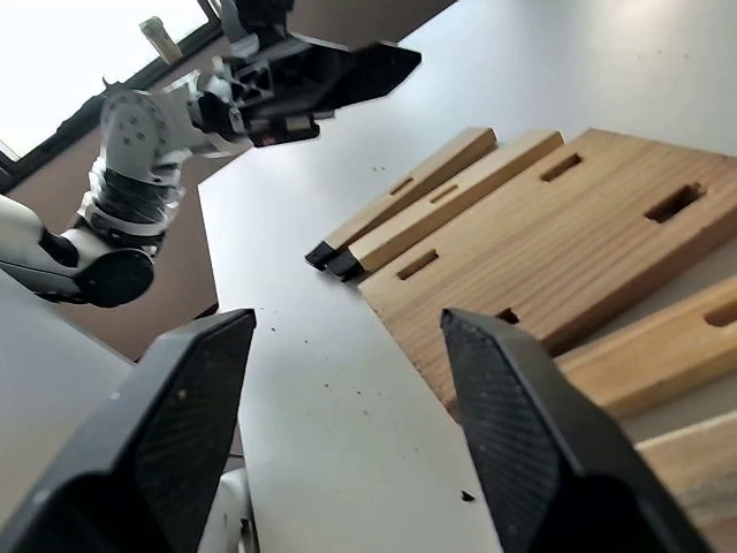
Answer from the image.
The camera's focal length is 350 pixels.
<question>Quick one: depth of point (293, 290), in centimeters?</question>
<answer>Approximately 36.6 cm.</answer>
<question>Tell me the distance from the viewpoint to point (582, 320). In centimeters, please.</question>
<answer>Approximately 19.1 cm.</answer>
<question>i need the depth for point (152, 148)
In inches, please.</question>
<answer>Approximately 12.2 in.</answer>
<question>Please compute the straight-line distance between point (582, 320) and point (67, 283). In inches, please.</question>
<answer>Approximately 16.4 in.</answer>
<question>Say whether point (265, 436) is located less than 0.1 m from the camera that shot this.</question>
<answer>No.</answer>
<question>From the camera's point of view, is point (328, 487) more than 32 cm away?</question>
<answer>No.</answer>
